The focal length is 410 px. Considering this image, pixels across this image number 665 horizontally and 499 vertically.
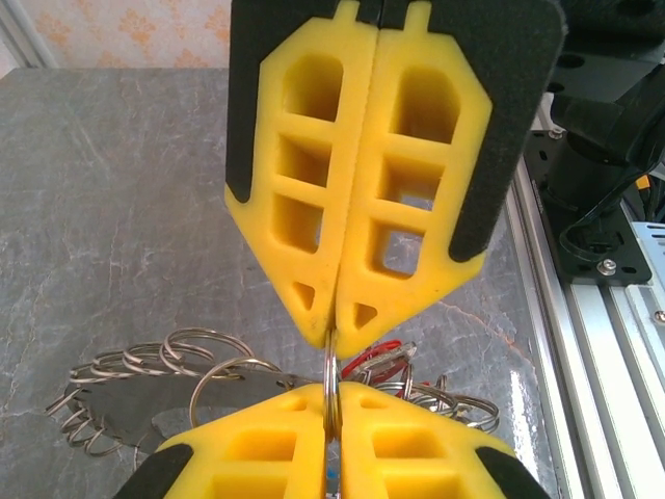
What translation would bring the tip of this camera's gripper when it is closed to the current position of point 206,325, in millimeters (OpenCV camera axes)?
(-99, 26, 237)

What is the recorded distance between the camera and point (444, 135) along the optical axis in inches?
2.98

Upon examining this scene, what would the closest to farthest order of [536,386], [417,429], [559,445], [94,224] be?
[417,429], [559,445], [536,386], [94,224]

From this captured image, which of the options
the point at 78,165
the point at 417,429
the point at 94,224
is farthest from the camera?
the point at 78,165

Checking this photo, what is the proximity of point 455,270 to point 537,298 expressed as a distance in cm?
30.0

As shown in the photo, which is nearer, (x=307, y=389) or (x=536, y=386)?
(x=307, y=389)

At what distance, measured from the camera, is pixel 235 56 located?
72mm

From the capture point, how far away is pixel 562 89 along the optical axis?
107mm

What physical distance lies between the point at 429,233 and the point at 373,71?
2.8 centimetres

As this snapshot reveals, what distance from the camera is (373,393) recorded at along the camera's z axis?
0.084 meters

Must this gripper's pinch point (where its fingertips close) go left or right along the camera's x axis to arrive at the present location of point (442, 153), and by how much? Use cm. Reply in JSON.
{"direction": "right", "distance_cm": 1.7}

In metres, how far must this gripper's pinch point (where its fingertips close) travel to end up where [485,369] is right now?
0.237

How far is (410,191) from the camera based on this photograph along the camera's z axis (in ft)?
0.267

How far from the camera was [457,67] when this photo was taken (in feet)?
0.199

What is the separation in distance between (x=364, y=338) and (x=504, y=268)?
0.303 m

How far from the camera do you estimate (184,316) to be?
0.338 metres

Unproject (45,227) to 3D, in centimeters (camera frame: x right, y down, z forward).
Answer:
(-28.8, -2.4, 41.3)

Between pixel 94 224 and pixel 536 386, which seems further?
pixel 94 224

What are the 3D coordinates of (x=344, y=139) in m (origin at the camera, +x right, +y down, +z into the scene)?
(0.003, -0.019, 0.070)

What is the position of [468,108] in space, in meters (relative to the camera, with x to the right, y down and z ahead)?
(0.021, -0.022, 0.062)

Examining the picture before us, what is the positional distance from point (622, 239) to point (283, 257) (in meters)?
0.377

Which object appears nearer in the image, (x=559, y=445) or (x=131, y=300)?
(x=559, y=445)

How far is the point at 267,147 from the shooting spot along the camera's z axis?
75mm

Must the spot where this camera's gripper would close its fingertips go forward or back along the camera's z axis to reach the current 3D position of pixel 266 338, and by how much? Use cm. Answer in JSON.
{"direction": "forward", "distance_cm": 22.7}

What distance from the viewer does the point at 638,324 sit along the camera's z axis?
30.9cm

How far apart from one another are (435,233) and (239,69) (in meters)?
0.045
